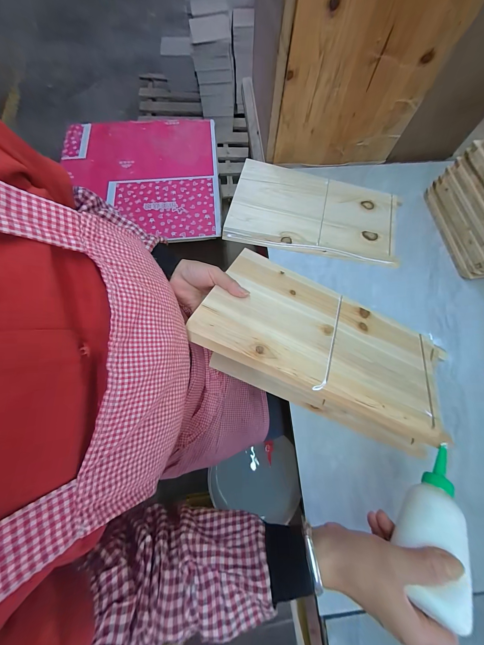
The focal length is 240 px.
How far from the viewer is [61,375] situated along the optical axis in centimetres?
15.9

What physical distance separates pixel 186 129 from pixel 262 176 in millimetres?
738

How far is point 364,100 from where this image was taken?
43.2cm

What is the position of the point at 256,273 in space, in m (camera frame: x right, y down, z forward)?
(0.027, -0.090, 0.408)

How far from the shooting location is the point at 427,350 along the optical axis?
38.9 centimetres

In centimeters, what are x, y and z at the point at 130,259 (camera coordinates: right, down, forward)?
(-10.3, -6.0, 21.9)

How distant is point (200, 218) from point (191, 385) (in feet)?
2.14

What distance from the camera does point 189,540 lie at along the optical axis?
10.76 inches

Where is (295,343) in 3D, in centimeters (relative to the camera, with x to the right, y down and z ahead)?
(7.7, 2.6, 34.1)

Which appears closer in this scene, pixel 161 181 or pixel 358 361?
pixel 358 361

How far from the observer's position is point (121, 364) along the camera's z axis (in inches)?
7.53

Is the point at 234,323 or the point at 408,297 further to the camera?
the point at 408,297

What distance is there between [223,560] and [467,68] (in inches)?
35.04

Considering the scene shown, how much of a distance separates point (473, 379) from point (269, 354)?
0.41m

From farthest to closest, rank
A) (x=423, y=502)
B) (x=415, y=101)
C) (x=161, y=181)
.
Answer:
(x=161, y=181), (x=415, y=101), (x=423, y=502)

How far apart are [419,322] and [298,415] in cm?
30.1

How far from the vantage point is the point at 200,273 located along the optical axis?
362 millimetres

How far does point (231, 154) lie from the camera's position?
4.420 feet

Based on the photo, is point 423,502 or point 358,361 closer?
point 423,502

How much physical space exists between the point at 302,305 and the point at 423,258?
315 millimetres

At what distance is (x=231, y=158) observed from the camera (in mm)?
1350

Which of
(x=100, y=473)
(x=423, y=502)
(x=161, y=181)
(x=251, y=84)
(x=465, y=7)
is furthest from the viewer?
(x=161, y=181)

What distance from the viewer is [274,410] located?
1.962ft
